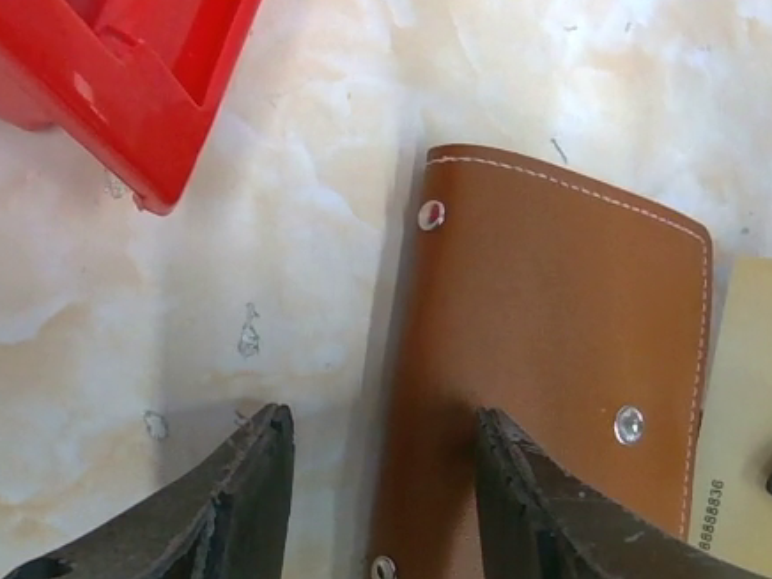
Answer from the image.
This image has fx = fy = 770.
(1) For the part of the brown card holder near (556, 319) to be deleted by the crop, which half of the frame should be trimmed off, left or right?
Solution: right
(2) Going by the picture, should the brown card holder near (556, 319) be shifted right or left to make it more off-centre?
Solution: right
